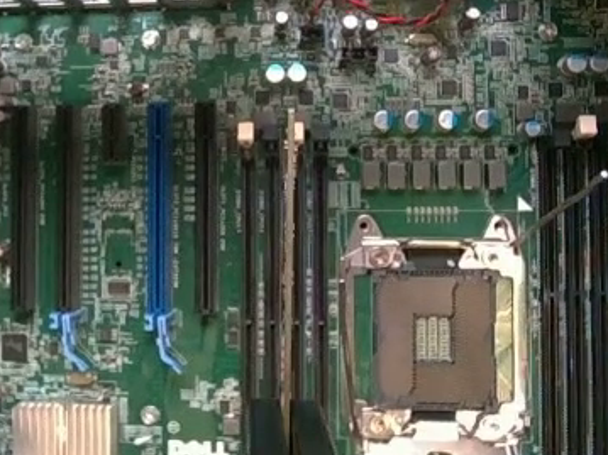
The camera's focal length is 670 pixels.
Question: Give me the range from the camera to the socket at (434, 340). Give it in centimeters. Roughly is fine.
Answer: About 29 cm

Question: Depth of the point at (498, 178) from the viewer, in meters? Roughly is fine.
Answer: About 0.29 m

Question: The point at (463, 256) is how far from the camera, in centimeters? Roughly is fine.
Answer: About 29 cm

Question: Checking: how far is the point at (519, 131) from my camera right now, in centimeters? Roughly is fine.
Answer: About 29 cm

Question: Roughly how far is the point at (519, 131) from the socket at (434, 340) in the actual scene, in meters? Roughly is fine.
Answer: About 0.10 m

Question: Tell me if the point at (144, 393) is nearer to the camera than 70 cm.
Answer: Yes

